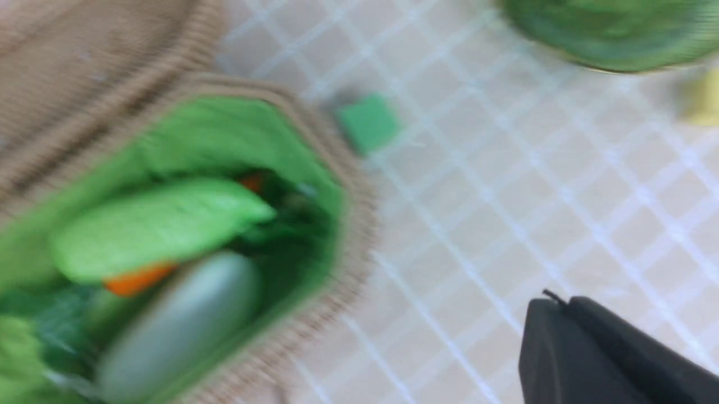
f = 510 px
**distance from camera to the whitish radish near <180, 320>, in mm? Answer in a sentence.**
The whitish radish near <180, 320> appears at a camera distance of 331 mm.

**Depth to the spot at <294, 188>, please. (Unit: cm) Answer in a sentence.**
The distance between the lens and the spot at <294, 188> is 36.3 cm.

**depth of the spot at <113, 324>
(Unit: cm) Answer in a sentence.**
Seen from the camera, the spot at <113, 324> lies at a depth of 35.6 cm.

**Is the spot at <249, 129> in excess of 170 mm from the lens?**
Yes.

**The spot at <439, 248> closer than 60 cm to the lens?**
Yes.

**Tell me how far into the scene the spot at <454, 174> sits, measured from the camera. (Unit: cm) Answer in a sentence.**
In this image, the depth of the spot at <454, 174> is roughly 40.9 cm.

